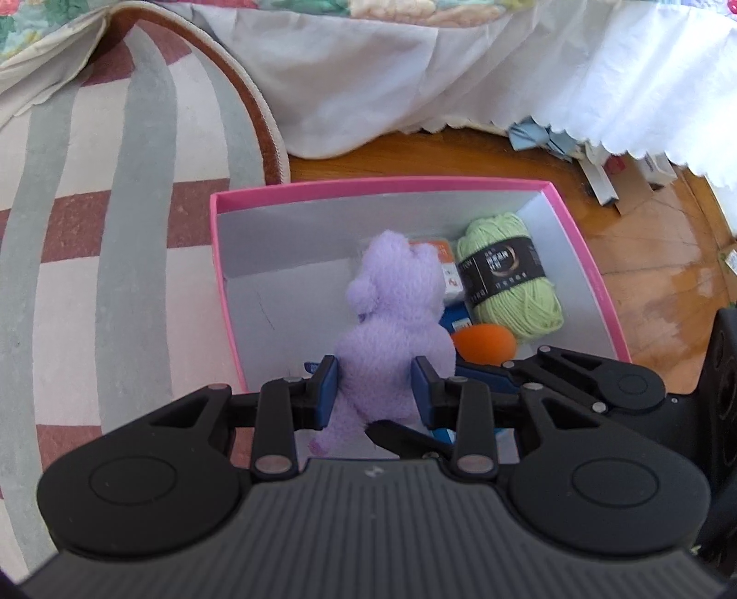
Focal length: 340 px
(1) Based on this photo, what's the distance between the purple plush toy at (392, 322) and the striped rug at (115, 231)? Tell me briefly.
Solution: approx 24.7cm
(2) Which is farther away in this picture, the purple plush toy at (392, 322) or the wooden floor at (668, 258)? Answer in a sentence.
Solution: The wooden floor is farther.
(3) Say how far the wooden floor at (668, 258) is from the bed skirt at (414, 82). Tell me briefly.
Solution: Best guess: 77.4cm.
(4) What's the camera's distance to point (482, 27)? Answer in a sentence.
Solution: The depth is 22.0cm.
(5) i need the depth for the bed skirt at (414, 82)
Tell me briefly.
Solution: Roughly 26.3cm from the viewpoint.
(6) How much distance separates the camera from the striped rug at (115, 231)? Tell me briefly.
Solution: Close to 23.0cm.
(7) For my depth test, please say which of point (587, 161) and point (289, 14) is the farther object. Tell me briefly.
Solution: Point (587, 161), by depth.
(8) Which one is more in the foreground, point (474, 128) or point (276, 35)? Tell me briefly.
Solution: Point (276, 35), I think.
